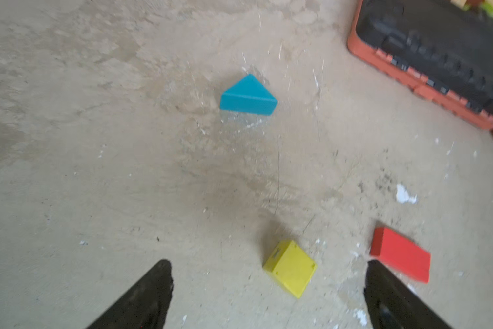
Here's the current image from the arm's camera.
Would the teal wedge go between two walls 10 centimetres apart? True or false? true
What distance separates the teal wedge from the camera? Reply in plain English. That's 22.1 centimetres.
between the red brick and the yellow cube which is further from camera
Reply in plain English. I'd go with the red brick.
